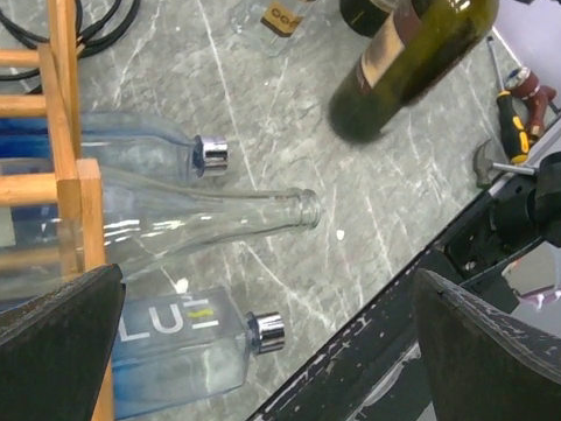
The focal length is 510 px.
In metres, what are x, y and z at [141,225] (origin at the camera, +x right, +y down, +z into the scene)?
(-0.081, 0.009, 0.296)

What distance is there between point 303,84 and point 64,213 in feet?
1.327

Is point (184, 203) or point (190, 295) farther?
point (190, 295)

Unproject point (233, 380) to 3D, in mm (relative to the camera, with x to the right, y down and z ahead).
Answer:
(-34, 124, 364)

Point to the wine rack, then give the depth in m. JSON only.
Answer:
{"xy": [62, 54], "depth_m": 0.275}

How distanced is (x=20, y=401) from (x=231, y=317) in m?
0.273

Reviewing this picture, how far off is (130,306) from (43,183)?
0.560 ft

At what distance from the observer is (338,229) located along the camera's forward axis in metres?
0.533

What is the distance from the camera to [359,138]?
1.855 ft

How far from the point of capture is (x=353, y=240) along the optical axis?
536 mm

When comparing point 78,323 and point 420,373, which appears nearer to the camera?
point 78,323

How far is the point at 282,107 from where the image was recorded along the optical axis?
0.549 m

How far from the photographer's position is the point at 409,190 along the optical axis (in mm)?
585

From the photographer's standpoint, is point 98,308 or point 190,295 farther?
point 190,295

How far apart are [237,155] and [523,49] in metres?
0.530

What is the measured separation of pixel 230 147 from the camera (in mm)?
511

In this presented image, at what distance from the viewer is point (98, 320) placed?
13.1 centimetres

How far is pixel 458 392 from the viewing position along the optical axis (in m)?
0.110
